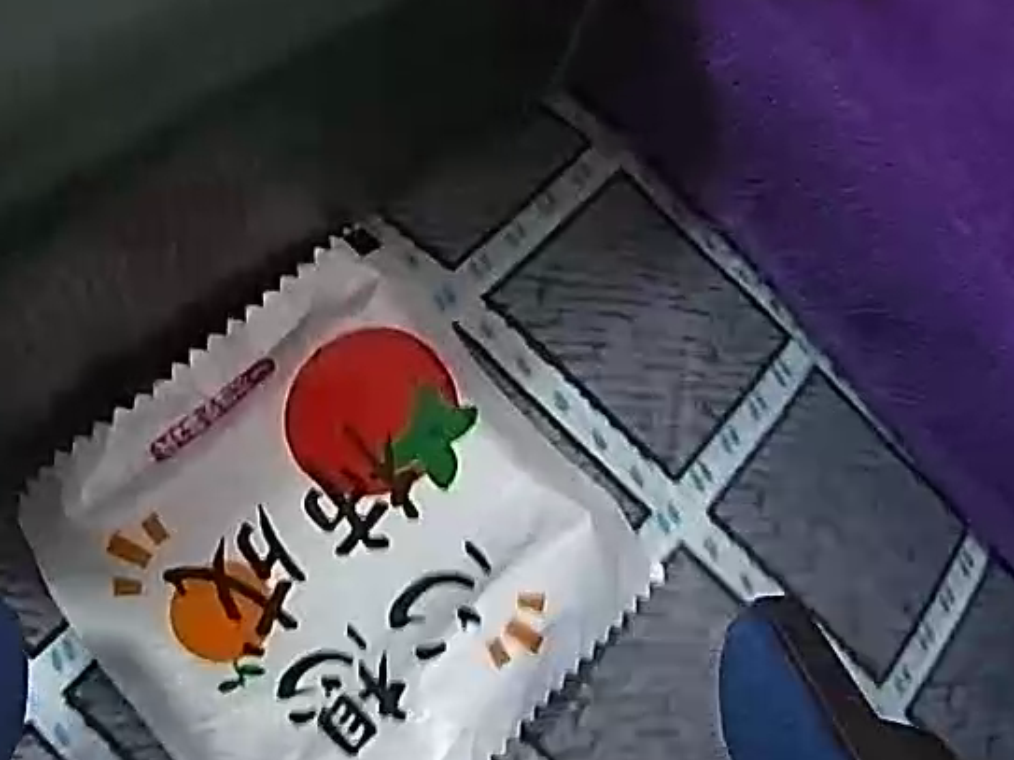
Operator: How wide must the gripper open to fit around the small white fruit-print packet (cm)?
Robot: 6.1
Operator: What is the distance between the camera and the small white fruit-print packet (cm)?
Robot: 13.4
